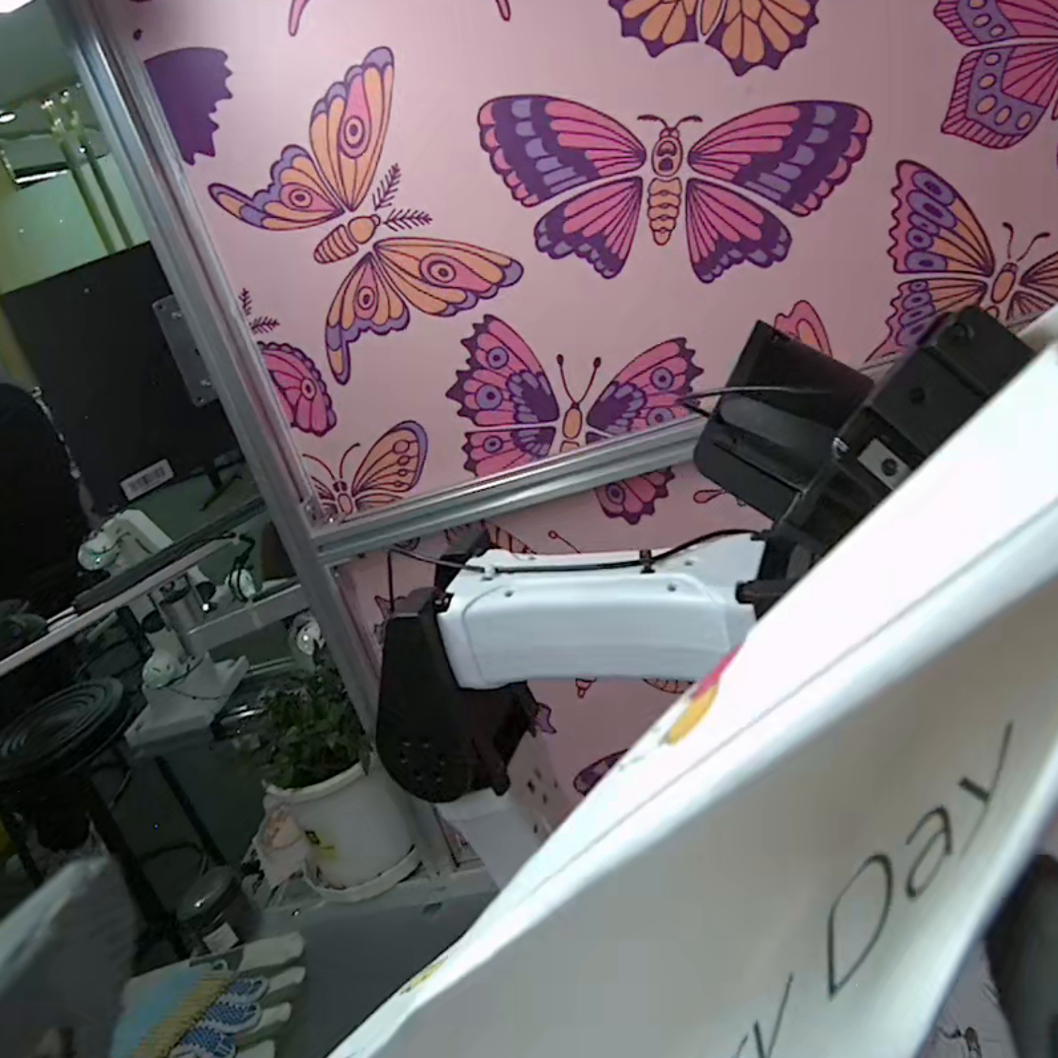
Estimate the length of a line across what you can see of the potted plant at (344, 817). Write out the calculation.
Real span ~ 23.3 cm
Edge pixels: (278, 689), (381, 887)
Span in pixels = sqrt((381 - 278)**2 + (887 - 689)**2) = 223 px
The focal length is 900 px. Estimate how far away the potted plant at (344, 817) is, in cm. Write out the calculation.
Depth = focal length * real span / span in pixels = 900 * 23.3 / 223 = 94.0 cm
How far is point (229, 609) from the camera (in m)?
1.01
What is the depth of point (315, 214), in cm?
79.2
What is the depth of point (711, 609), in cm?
42.6
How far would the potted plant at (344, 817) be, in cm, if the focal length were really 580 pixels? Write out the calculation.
Depth = focal length * real span / span in pixels = 580 * 23.3 / 223 = 60.6 cm
